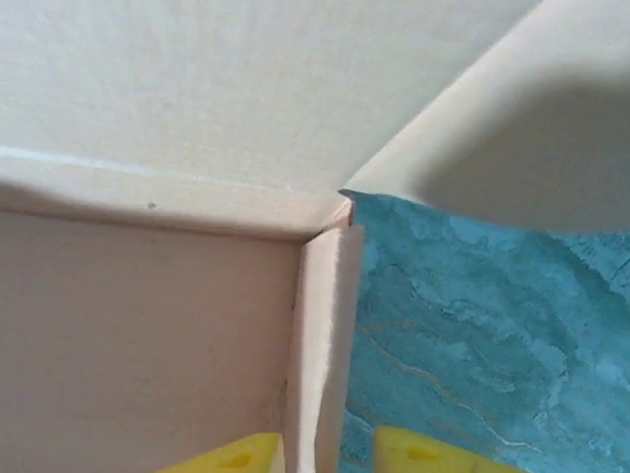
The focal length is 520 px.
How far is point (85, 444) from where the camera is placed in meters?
0.129

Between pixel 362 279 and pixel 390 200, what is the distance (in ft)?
0.077

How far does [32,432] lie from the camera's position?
12.8 centimetres

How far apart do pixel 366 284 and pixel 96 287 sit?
7.1cm

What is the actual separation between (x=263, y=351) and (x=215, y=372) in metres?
0.014

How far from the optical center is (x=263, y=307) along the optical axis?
0.139m

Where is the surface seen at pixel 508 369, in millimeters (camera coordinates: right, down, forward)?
(55, 38, 145)

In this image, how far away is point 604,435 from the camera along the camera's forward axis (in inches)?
5.74

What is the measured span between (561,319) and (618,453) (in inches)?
1.67

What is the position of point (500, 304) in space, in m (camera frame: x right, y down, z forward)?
(0.053, 0.019, 0.147)

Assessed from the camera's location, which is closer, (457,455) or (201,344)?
(457,455)

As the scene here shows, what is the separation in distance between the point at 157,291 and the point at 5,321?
0.038 meters

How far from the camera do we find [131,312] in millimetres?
134

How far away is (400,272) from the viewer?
0.473 ft

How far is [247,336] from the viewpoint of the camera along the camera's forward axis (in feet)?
0.450

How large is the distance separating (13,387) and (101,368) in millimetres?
21

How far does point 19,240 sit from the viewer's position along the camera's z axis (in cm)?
13.3

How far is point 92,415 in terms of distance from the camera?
0.427 feet

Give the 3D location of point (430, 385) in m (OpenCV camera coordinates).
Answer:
(0.032, 0.041, 0.141)

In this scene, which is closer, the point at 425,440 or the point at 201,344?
the point at 425,440

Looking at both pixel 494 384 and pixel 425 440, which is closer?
pixel 425 440
